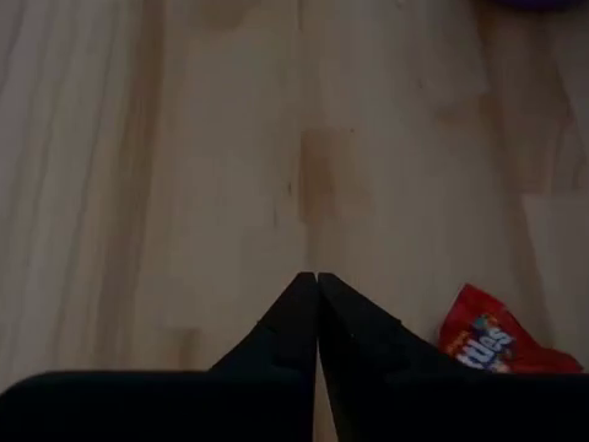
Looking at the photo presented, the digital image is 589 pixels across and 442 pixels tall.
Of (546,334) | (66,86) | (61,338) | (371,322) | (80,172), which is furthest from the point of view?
(66,86)

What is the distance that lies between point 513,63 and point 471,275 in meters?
0.16

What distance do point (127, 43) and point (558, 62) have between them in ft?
1.10

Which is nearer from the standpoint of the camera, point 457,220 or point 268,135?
point 457,220

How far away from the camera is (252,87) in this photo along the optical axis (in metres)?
0.30

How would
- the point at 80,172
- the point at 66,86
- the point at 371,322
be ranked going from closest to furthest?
the point at 371,322
the point at 80,172
the point at 66,86

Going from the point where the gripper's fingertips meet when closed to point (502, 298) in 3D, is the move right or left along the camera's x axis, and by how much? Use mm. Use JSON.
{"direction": "right", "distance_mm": 115}

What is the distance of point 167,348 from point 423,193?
0.626 feet

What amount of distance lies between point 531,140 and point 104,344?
309 mm

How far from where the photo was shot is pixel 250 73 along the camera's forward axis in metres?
0.31

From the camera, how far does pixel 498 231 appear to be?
250 mm

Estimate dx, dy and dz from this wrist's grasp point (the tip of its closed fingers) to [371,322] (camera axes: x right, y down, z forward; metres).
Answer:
(0.007, -0.001, -0.034)

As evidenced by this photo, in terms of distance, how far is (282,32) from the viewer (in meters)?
0.32

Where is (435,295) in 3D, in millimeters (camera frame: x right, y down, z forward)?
(84, 45, 240)

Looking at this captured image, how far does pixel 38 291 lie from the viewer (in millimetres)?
263

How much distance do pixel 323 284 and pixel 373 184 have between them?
0.592ft

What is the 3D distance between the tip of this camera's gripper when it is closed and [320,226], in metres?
0.15

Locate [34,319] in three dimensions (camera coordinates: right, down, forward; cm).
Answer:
(-17.2, 6.6, 25.6)

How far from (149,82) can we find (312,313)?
11.57 inches

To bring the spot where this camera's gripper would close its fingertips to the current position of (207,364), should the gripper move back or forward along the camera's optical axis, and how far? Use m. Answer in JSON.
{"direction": "forward", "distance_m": 0.128}

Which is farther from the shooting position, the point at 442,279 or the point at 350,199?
the point at 350,199

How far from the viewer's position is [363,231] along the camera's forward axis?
0.26m

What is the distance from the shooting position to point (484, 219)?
0.830ft

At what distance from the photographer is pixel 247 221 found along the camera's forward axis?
0.876 feet

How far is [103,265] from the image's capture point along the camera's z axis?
10.45 inches

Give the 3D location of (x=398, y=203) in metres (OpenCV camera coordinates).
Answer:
(0.068, -0.012, 0.262)

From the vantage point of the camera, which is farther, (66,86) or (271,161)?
(66,86)
